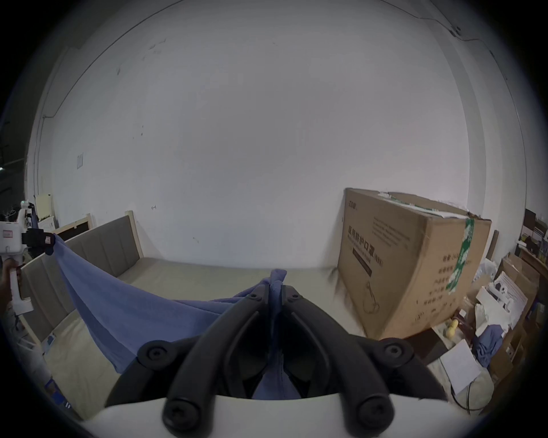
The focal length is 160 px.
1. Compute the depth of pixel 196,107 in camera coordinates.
0.762 m
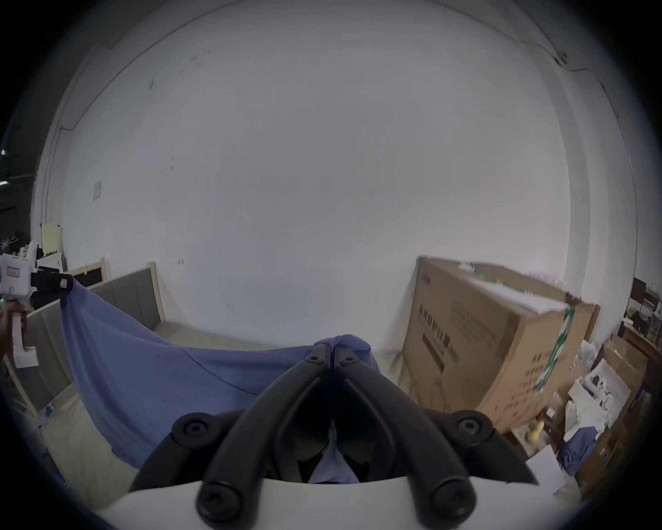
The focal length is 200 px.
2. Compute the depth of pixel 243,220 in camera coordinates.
0.853 m
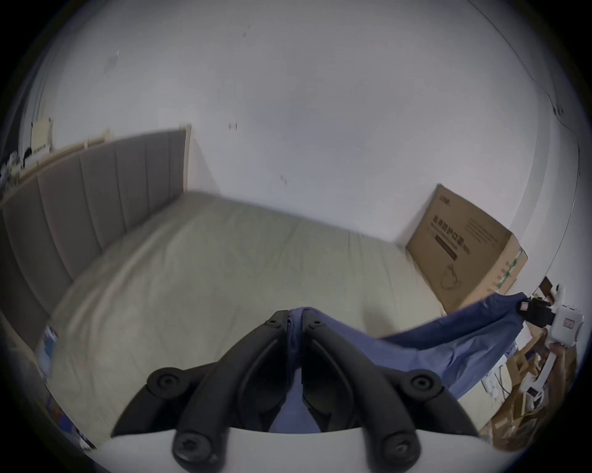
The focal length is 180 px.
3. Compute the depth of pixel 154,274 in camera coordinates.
0.390 m
